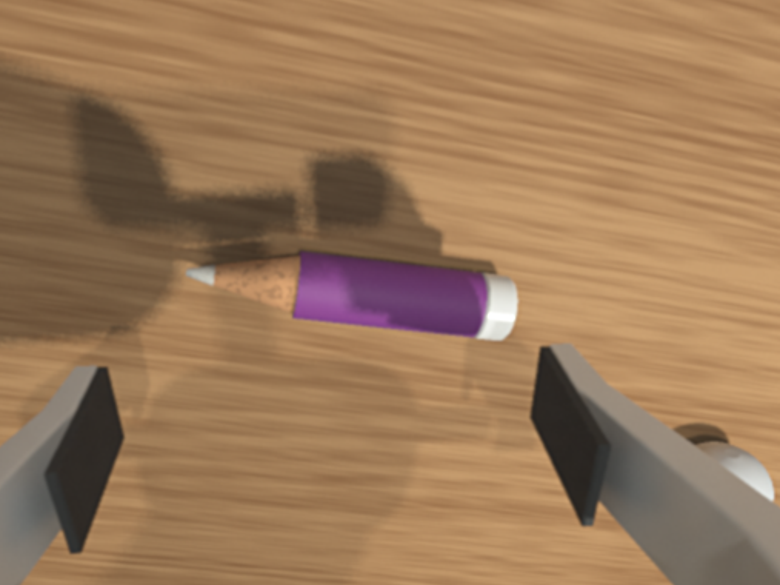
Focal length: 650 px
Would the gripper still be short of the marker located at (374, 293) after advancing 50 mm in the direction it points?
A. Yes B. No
B
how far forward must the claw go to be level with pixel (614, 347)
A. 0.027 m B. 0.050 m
B
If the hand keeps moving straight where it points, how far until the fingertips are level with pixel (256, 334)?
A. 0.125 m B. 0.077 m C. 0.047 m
C
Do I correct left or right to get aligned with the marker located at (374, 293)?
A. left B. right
B
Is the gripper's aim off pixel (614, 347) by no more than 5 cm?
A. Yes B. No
B
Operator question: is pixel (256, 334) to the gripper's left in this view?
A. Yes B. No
A
